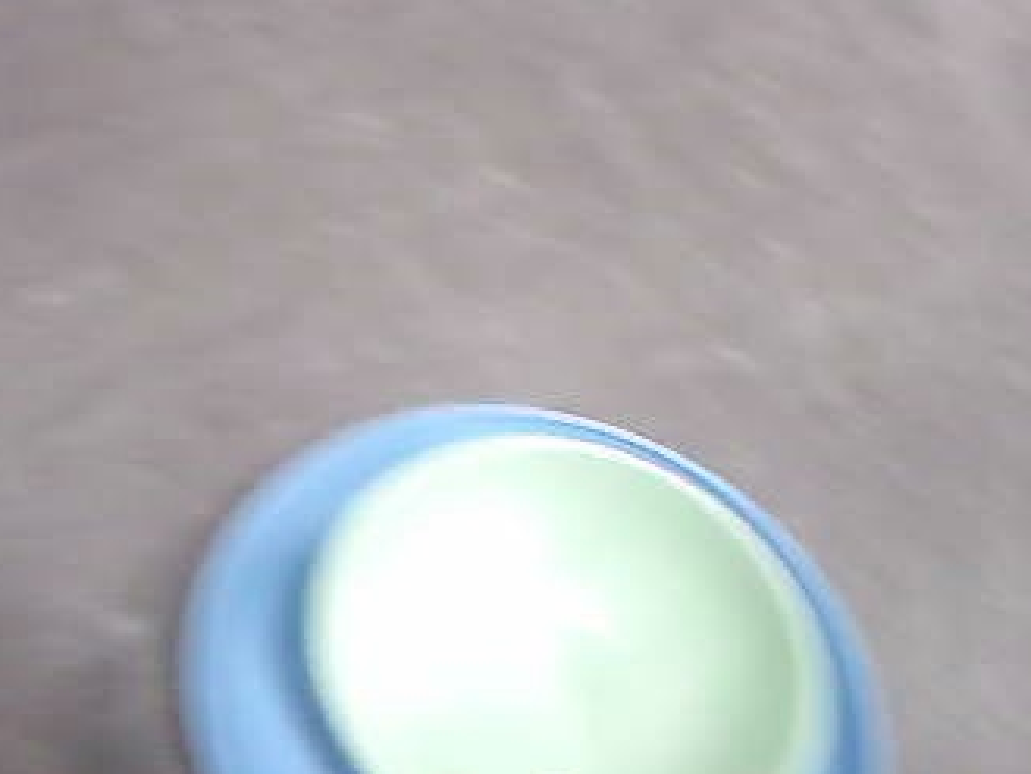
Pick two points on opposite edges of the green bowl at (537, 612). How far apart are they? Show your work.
Real span ≈ 16.3 cm
Opposite edges: (304, 641), (836, 675)
Span in the image = sqrt((836 - 304)^2 + (675 - 641)^2) = 533 px
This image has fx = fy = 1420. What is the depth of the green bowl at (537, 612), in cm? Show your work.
Distance from the camera = focal length * real span / span in the image = 1420 * 16.3 / 533 = 43.4 cm
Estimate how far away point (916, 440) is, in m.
0.53
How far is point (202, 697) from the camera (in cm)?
40.1
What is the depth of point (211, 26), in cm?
60.5
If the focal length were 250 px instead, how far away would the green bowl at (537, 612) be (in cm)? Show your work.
Distance from the camera = focal length * real span / span in the image = 250 * 16.3 / 533 = 7.6 cm
